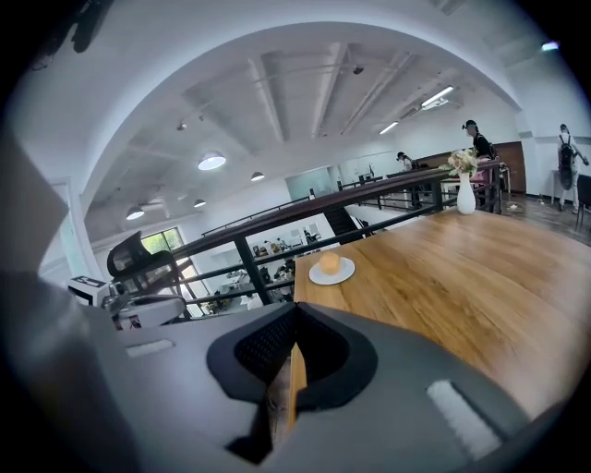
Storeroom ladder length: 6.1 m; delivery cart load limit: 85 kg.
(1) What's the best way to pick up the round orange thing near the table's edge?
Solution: Grip it gently from both sides.
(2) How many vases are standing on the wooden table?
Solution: There is one vase on the table.
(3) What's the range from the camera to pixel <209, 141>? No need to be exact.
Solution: ~11 feet
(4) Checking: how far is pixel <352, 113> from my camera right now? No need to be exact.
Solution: ~13 feet
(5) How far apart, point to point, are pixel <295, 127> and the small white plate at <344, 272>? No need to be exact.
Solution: ~20 feet
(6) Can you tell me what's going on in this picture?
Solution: A gripper is beside a wooden table holding a flower vase and a plate with a round orange item, next to a dark railing in a bright, open room with people in the background.
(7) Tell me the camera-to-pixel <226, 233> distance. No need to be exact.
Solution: ~2 feet
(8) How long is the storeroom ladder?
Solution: 6.1 m
